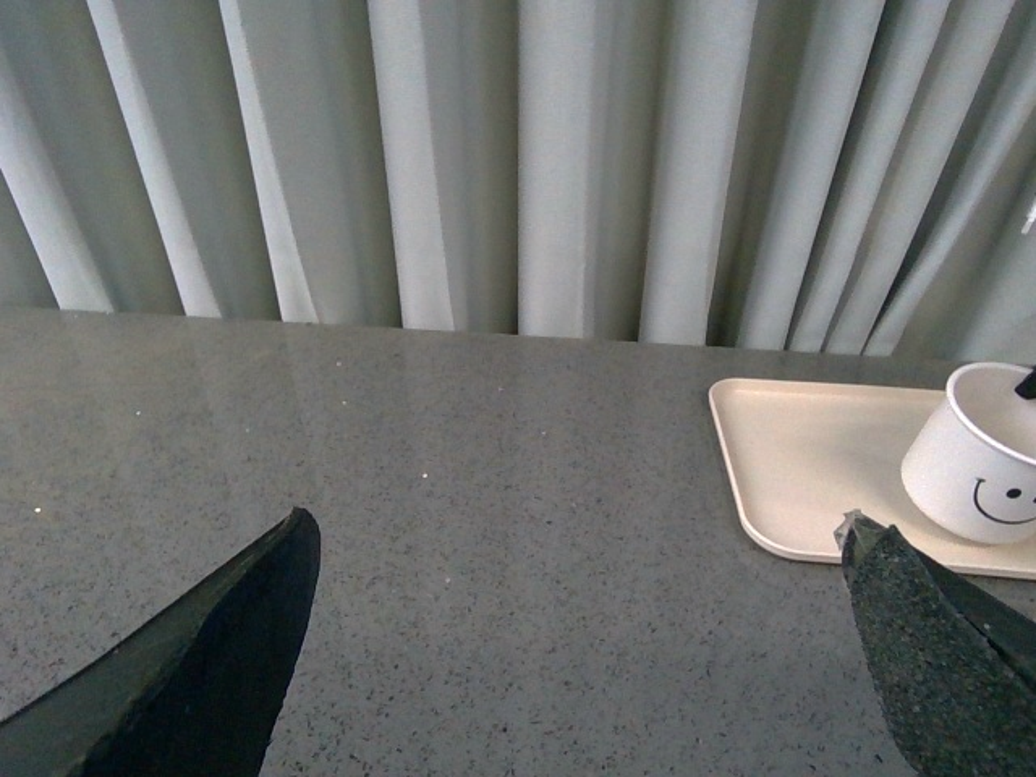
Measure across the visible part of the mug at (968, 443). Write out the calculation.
Actual size ≈ 11.2 cm
Edge pixels: (968, 365), (968, 538)
Size in pixels = 538 - 365 = 173 px
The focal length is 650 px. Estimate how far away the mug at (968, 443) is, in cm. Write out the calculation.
Distance = focal length · actual size / size in pixels = 650 · 11.2 / 173 = 42.1 cm
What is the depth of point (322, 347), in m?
0.680
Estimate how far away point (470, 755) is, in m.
0.307
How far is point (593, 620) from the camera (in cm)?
37.5
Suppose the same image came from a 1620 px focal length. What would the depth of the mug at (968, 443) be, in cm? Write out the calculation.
Distance = focal length · actual size / size in pixels = 1620 · 11.2 / 173 = 104.9 cm
